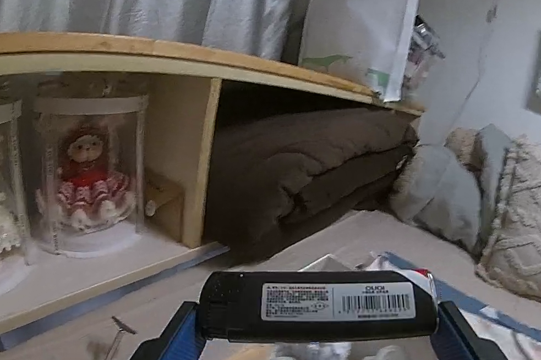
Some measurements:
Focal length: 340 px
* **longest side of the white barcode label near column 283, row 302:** 5.0 cm
